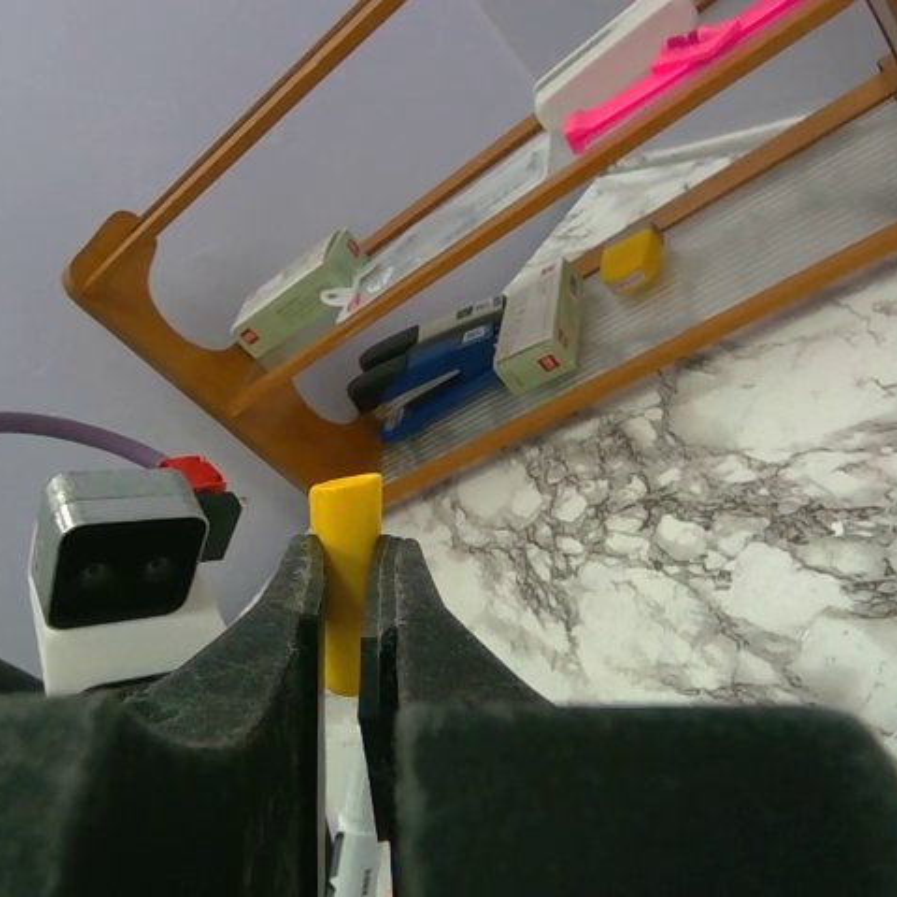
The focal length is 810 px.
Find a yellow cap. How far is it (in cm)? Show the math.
Location: (344, 526)
Endpoints: (345, 477), (345, 696)
Size in pixels = 696 - 477 = 219 px
Actual size ≈ 3.6 cm
Distance = focal length · actual size / size in pixels = 810 · 3.6 / 219 = 13.3 cm
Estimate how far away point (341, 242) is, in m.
0.612
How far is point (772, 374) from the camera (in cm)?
47.2
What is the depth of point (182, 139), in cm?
69.8
